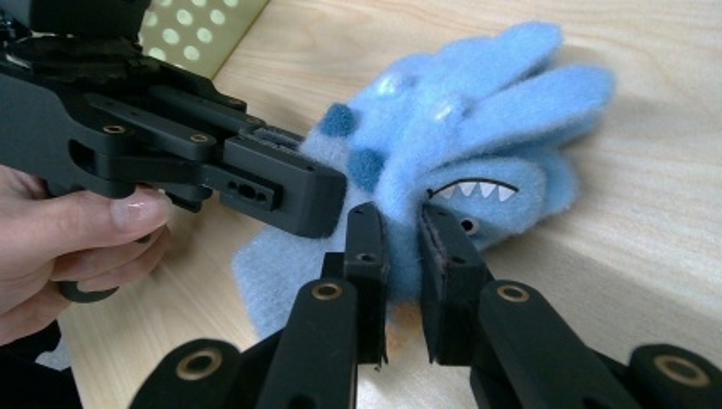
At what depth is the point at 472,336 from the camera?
2.74 inches

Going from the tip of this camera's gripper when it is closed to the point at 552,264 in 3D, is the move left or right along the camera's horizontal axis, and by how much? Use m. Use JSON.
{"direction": "right", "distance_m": 0.049}

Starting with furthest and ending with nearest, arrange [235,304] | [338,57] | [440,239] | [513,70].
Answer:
1. [338,57]
2. [235,304]
3. [513,70]
4. [440,239]

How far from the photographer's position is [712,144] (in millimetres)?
100

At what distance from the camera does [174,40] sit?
9.19 inches

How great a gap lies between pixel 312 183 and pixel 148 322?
0.155m

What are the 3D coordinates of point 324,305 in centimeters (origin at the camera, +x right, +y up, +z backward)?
(-0.6, -1.7, -6.2)

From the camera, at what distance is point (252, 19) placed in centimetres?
26.2

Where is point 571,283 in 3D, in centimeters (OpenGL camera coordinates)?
(6.1, -2.3, -10.6)

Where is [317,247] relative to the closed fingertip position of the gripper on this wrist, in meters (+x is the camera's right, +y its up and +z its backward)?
(-0.022, -0.005, -0.006)

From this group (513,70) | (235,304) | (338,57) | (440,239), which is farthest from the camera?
(338,57)

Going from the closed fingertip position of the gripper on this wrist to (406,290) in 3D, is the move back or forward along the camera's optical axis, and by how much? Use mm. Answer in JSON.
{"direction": "back", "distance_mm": 25}

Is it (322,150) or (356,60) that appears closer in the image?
(322,150)

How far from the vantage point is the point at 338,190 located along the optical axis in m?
0.114

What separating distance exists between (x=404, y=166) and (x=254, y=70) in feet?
0.575

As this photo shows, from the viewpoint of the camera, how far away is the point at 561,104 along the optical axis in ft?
0.283

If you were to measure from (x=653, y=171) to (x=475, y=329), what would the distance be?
0.262 feet

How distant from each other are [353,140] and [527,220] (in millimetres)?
58

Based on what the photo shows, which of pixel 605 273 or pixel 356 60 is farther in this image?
pixel 356 60

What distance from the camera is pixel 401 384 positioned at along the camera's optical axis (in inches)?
4.74

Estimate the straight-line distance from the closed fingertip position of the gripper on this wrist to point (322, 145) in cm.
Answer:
3.6

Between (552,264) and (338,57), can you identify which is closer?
(552,264)

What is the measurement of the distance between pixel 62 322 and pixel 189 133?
0.735 ft

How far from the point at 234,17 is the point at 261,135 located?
0.168 metres

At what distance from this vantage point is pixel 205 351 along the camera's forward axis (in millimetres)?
53

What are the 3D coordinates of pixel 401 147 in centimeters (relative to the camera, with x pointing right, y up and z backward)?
(1.3, 1.8, -11.2)

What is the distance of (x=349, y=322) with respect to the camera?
2.26 inches
